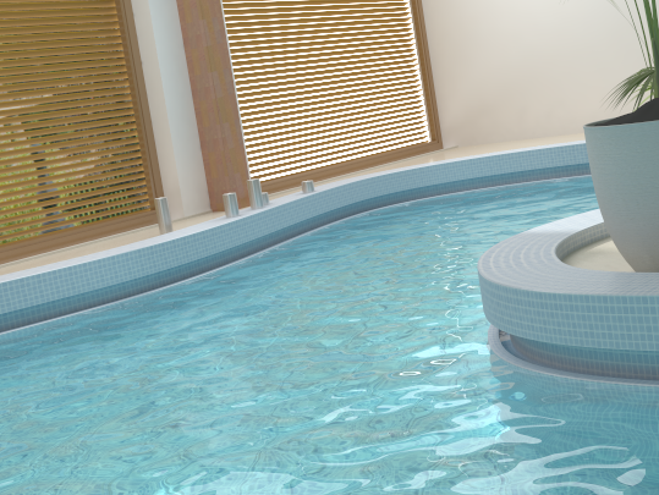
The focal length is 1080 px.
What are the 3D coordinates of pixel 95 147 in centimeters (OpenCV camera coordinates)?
(-218, -94, 1004)

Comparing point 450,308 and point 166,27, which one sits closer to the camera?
point 450,308

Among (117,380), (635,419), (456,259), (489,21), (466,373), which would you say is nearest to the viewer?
(635,419)

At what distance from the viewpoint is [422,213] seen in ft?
32.9

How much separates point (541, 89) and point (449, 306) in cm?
845

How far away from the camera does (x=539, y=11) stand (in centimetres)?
1345

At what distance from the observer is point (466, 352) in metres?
4.77

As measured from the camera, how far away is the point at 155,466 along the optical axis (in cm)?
386

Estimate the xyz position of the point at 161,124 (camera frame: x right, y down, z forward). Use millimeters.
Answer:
(-1590, -1172, 10202)

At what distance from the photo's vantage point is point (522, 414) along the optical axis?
381 centimetres

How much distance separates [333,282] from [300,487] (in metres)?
3.64

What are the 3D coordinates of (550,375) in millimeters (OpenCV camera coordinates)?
(849, 491, 4224)

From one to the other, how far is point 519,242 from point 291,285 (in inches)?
86.3

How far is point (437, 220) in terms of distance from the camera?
9327 millimetres

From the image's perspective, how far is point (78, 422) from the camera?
4.60 metres

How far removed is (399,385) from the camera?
14.5 ft

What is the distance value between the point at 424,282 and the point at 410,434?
2811 mm

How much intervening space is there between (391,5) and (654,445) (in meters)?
11.6

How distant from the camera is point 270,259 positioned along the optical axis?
28.0 ft

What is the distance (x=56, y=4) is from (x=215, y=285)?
3608 mm

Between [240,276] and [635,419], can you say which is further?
[240,276]

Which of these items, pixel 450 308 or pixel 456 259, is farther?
pixel 456 259

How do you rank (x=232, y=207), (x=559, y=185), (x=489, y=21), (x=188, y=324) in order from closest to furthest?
(x=188, y=324)
(x=232, y=207)
(x=559, y=185)
(x=489, y=21)
